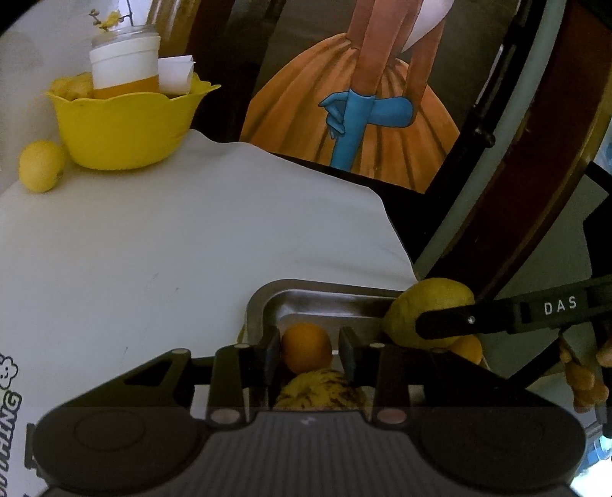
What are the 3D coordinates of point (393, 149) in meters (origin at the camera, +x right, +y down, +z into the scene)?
(0.236, -0.320, 0.715)

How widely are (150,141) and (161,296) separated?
175 millimetres

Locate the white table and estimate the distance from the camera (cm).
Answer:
[152,244], 20.4 cm

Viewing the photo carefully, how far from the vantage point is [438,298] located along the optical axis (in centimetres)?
18.2

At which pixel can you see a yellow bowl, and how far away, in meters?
(126, 126), 0.204 meters

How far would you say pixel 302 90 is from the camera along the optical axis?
561 millimetres

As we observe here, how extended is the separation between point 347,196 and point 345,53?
1.321 ft

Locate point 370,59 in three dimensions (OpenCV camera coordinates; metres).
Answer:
(0.147, -0.482, 0.527)

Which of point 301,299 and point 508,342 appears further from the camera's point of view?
point 508,342

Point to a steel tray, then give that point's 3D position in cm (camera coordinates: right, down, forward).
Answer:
(325, 298), at (1.3, 2.5, 21.3)

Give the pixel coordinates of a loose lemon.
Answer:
[39,166]

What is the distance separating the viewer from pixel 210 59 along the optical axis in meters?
0.439

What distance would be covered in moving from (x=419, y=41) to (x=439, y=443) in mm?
781

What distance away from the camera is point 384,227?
36.4cm

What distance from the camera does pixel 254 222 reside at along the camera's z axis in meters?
0.272

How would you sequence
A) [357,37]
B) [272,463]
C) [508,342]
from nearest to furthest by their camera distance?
1. [272,463]
2. [357,37]
3. [508,342]

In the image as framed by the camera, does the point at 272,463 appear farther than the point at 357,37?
No

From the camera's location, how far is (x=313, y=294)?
0.210m

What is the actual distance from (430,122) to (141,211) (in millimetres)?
751

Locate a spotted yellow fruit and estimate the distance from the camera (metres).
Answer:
[319,392], 0.114 metres

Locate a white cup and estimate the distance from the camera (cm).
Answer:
(124, 61), 18.2 cm

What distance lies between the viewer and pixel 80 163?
0.222m

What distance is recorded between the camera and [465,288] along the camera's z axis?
0.187 meters
